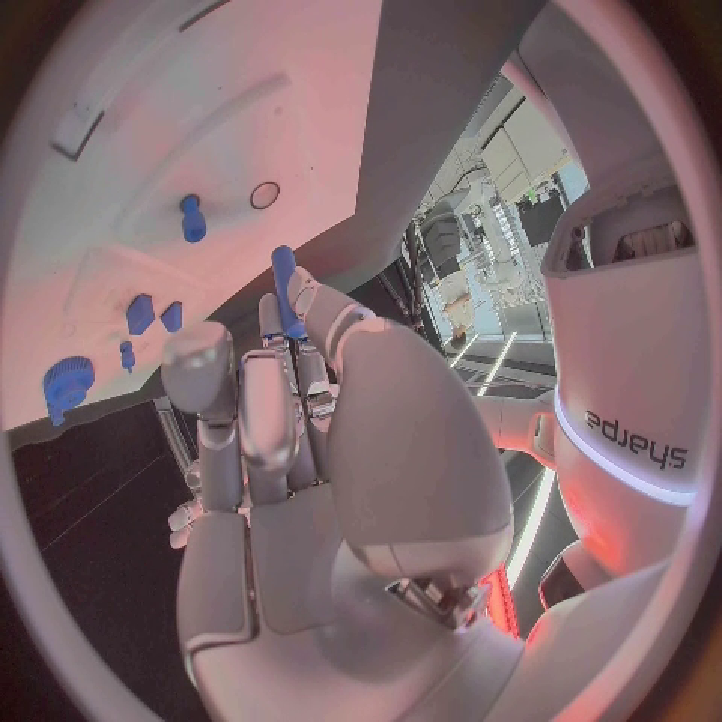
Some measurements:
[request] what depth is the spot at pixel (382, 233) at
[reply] 34.4 centimeters from the camera.
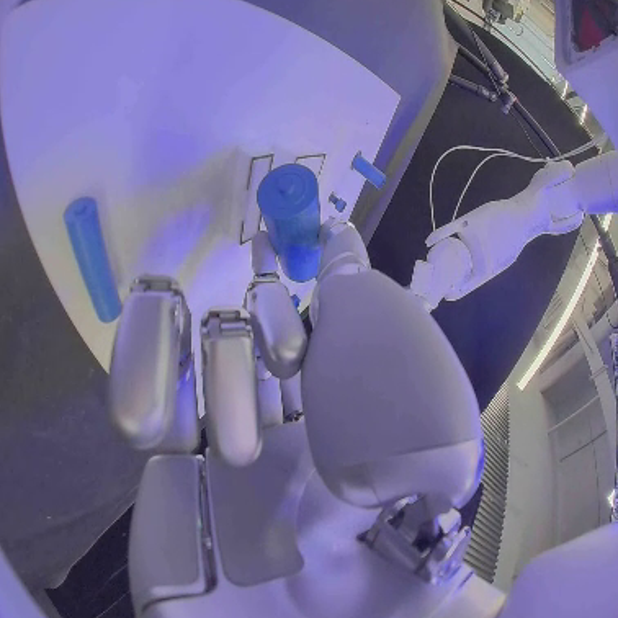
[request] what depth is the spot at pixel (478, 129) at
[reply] 46.8 centimeters from the camera.
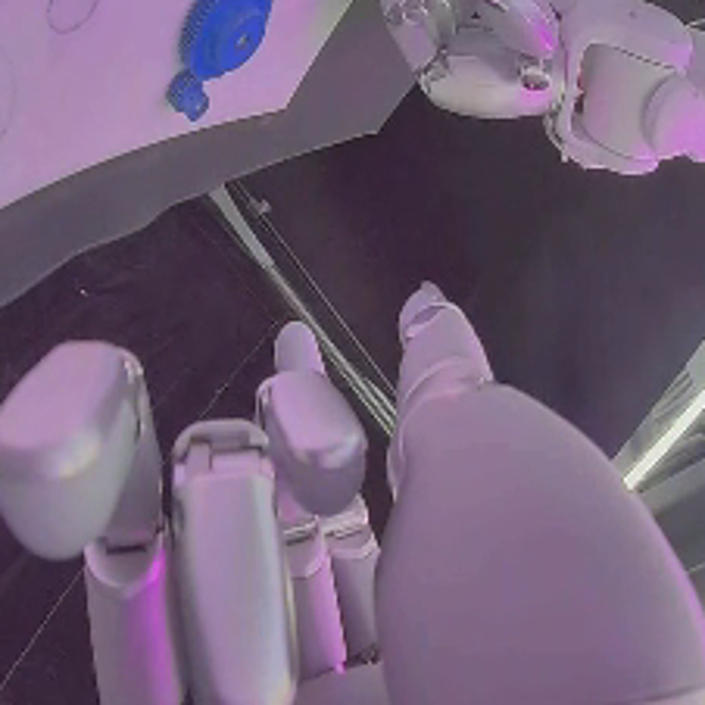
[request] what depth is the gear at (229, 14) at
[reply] 20.9 centimeters from the camera.
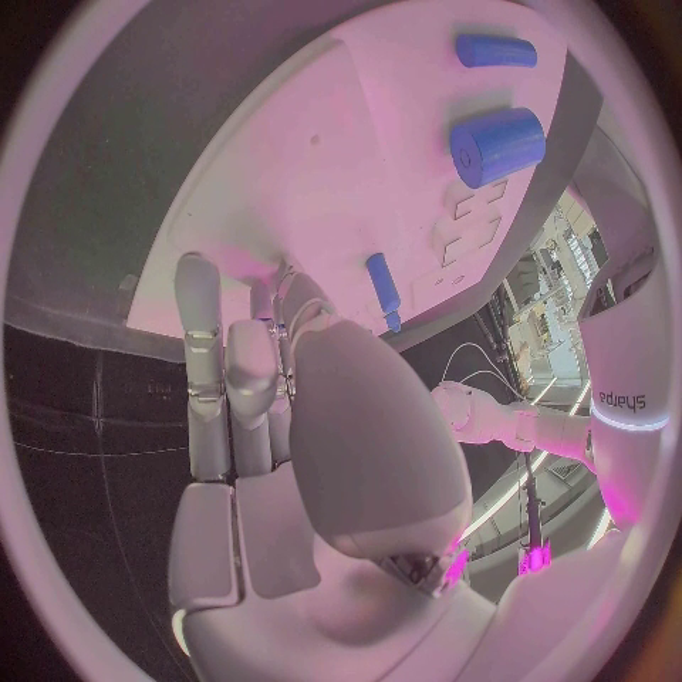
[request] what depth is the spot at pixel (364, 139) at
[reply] 8.1 centimeters from the camera.
